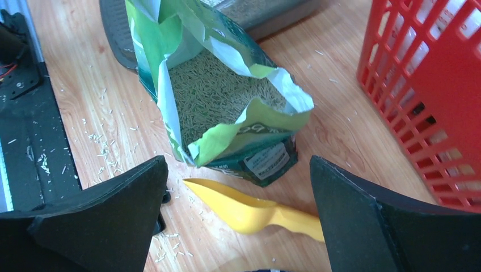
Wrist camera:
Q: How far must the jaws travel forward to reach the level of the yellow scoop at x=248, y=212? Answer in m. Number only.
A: 0.026
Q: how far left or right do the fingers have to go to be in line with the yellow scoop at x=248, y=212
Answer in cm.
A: 1.7 to the right
